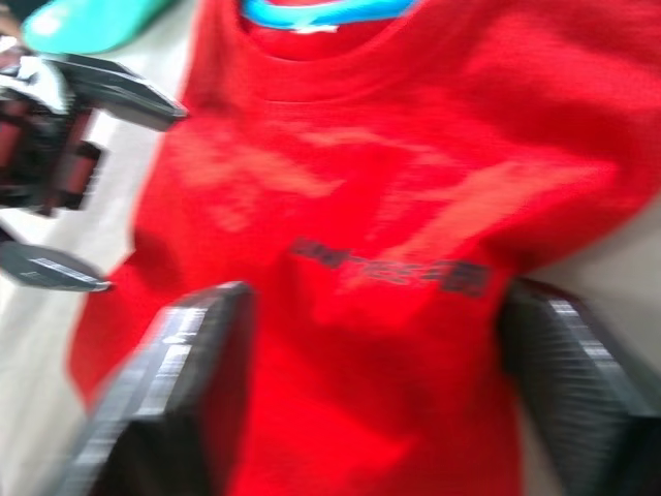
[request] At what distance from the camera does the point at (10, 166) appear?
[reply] approx. 0.169 meters
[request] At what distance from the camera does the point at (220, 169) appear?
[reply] approx. 0.172 meters
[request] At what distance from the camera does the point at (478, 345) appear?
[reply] approx. 0.081 meters
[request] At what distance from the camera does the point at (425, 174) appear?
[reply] approx. 0.110 meters
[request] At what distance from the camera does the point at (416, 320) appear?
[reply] approx. 0.082 meters
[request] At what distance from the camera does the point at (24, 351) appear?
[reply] approx. 0.224 meters
